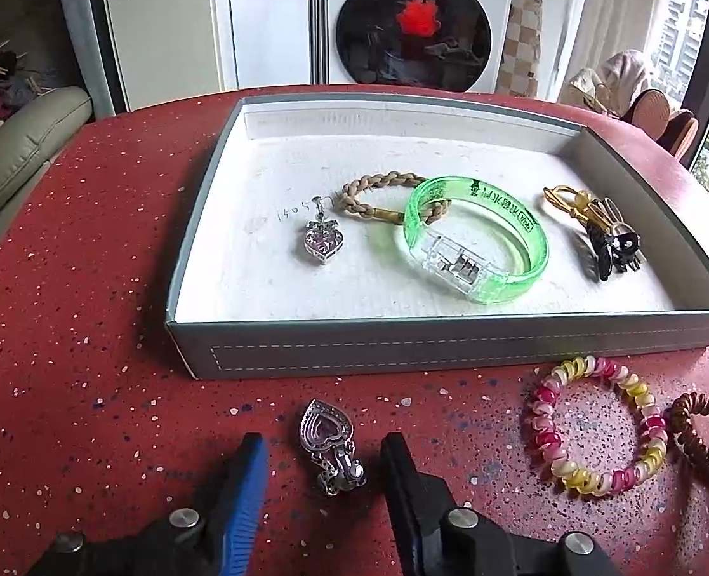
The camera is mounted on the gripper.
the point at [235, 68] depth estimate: 107.4 centimetres
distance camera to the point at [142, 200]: 22.6 centimetres
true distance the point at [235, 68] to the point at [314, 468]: 127.7 centimetres
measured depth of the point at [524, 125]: 28.5 centimetres
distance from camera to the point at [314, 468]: 11.9 centimetres
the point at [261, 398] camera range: 13.6 centimetres
